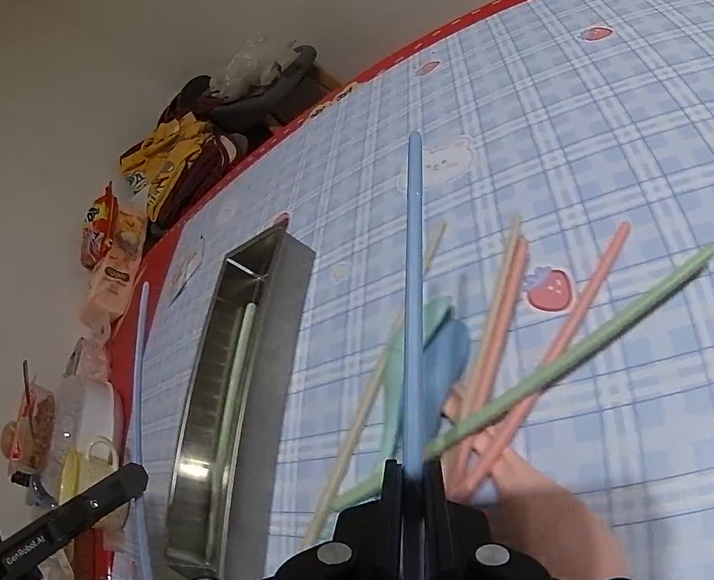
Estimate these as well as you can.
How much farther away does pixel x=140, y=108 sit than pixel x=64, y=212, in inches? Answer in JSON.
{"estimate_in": 10.2}
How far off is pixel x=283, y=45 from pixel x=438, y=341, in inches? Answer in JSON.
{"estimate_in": 40.4}
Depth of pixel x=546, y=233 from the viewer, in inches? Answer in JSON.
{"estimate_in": 8.6}
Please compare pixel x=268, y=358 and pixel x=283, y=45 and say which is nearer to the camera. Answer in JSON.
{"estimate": "pixel x=268, y=358"}
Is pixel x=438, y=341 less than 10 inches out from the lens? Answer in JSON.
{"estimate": true}
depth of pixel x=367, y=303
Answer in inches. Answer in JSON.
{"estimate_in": 11.4}
